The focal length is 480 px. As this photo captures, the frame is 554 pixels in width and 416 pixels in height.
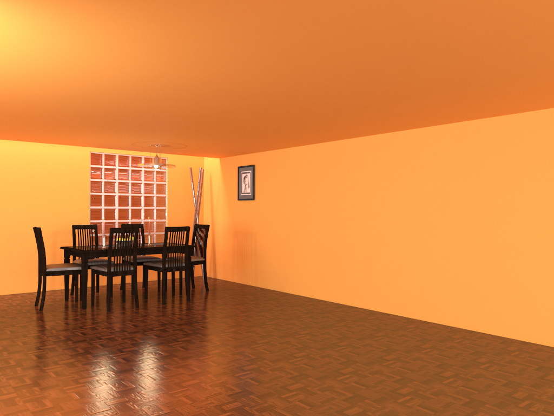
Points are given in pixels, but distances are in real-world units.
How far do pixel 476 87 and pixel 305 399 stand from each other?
6.73 feet

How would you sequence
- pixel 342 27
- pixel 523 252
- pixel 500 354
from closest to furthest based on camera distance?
pixel 342 27
pixel 500 354
pixel 523 252

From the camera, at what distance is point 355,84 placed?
2.84 meters

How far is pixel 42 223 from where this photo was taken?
574 cm

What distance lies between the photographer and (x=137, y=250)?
5035 millimetres

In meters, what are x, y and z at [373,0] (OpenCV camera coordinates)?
(0.34, -0.74, 1.70)

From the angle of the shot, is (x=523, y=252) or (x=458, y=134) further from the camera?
(x=458, y=134)

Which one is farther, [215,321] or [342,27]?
[215,321]

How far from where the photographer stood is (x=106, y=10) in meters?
1.79

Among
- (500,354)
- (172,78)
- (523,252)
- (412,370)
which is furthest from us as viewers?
(523,252)

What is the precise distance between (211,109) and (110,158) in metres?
3.22

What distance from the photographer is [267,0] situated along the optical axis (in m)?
1.70

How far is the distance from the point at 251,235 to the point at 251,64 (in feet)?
12.9

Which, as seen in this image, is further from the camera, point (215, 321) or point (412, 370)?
point (215, 321)

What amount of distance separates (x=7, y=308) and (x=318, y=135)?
11.5ft

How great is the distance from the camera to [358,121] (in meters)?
3.97

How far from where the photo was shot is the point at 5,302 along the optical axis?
5023mm

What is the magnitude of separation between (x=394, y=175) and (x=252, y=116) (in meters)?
1.54

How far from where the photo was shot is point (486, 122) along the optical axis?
3.83m

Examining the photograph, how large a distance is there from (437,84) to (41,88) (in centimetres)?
239

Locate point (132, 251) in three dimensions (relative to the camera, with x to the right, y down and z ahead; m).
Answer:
(-1.50, 0.45, 5.00)

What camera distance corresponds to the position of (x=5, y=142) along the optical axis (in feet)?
18.0

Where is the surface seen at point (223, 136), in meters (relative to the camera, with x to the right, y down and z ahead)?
(-0.54, -0.72, 4.84)
